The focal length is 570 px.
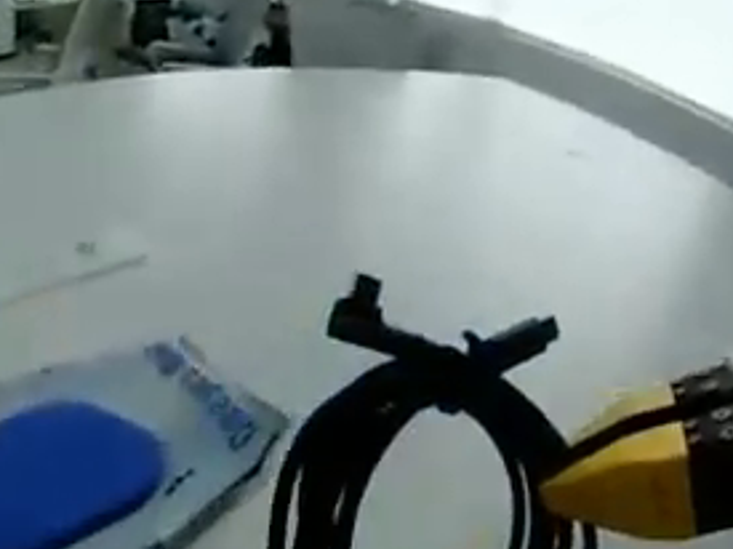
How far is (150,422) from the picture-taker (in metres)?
0.26

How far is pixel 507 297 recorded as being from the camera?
1.417ft

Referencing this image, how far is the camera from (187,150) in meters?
0.59

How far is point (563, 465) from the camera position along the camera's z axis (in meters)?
0.15

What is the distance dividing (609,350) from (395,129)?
475mm

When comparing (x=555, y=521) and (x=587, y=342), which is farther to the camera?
(x=587, y=342)

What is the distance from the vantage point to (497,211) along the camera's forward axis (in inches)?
22.53

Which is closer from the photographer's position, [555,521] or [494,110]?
[555,521]

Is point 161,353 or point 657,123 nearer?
point 161,353

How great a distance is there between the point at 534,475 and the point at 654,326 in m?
0.35

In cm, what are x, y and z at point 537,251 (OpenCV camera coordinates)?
(15.9, -2.3, 51.1)

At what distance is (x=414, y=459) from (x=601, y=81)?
218.3 centimetres

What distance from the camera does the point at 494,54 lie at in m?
2.35

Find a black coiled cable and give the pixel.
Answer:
[438,363]

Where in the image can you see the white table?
[323,171]

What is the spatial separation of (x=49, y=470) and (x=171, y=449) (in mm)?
61

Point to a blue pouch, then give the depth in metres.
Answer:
[57,491], 0.207 metres

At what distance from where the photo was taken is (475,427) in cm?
30.6

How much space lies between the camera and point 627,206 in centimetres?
68.4

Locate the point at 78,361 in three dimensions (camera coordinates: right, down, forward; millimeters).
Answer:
(-154, 44, 271)
